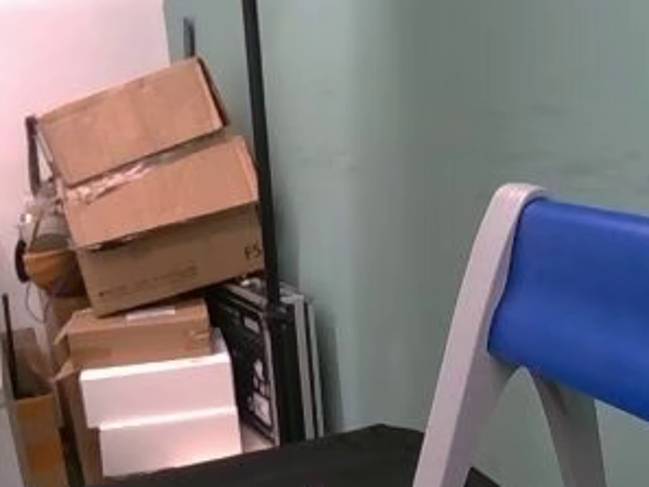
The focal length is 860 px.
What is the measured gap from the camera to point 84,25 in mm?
2541

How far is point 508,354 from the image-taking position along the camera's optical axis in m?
0.37

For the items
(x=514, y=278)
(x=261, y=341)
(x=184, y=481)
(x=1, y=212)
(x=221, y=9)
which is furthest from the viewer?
(x=1, y=212)

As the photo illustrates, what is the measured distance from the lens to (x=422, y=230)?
132.7 centimetres

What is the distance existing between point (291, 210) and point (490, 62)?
30.78 inches

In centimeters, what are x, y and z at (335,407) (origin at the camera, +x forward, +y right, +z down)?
(175.8, 2.2, 34.0)

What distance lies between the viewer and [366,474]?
71.5cm

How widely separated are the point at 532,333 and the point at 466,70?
2.774 ft

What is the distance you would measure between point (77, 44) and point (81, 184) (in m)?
0.94

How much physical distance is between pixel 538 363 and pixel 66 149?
1.53 meters

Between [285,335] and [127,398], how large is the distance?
676mm

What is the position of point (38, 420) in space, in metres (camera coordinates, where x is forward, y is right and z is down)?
(2.145, -0.739, 0.456)

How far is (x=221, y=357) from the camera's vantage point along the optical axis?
1.72 meters

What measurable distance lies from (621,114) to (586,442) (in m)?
0.56

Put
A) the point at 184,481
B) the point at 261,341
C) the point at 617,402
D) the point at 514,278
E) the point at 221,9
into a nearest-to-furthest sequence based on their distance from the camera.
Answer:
the point at 617,402, the point at 514,278, the point at 184,481, the point at 261,341, the point at 221,9

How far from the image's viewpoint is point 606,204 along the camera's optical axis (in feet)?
3.09

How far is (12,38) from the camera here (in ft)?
8.11

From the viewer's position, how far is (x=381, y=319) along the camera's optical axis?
1.50m

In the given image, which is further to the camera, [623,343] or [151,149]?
[151,149]

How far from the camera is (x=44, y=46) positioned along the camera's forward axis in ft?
8.23

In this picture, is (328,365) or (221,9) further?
(221,9)

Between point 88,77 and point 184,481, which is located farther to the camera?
point 88,77

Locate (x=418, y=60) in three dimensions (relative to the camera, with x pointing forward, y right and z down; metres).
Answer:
(1.273, 0.131, -0.255)
